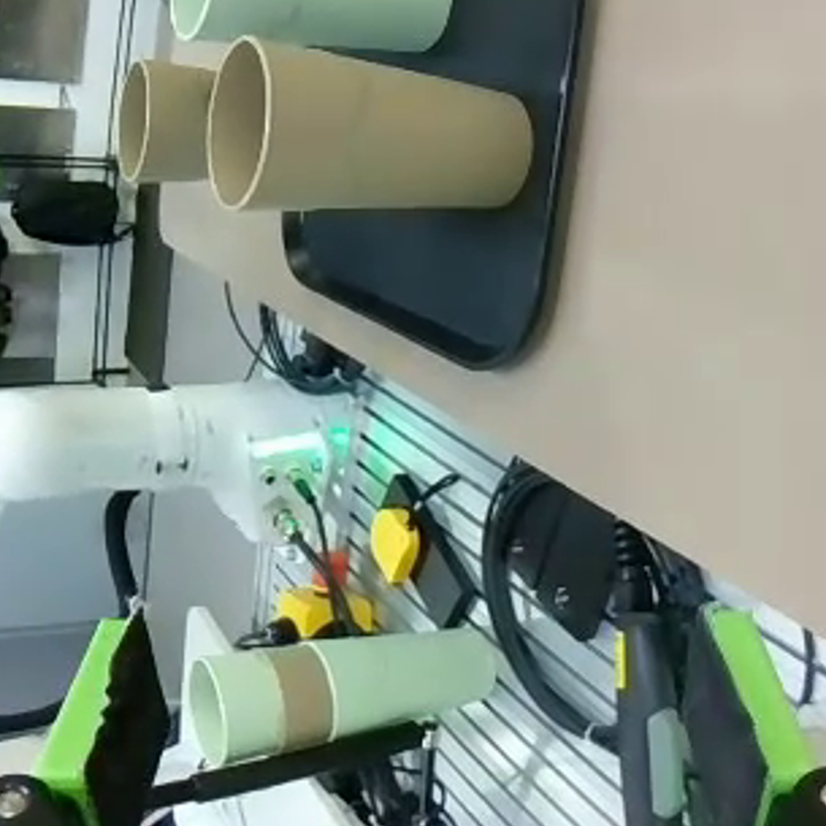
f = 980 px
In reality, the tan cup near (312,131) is 7.0 cm wide.
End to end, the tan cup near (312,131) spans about 17.2 cm.
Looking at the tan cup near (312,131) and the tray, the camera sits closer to the tan cup.
